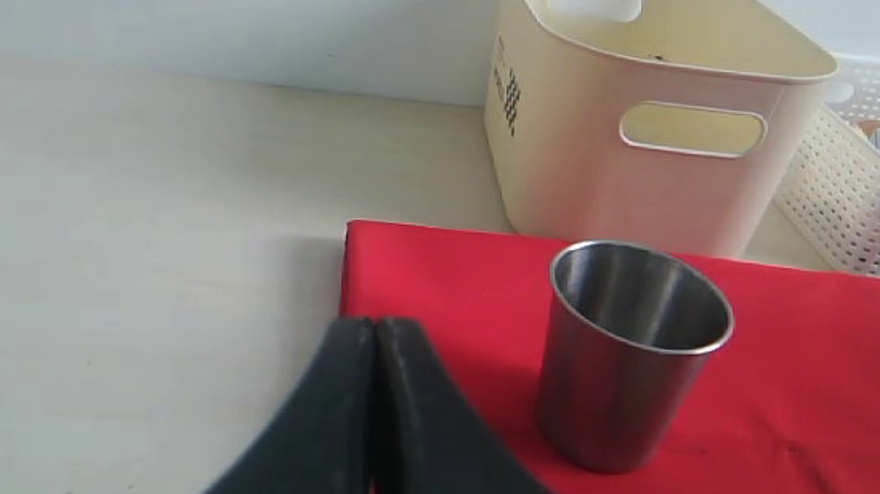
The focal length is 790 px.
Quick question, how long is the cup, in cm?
9.8
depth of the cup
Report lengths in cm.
36.0
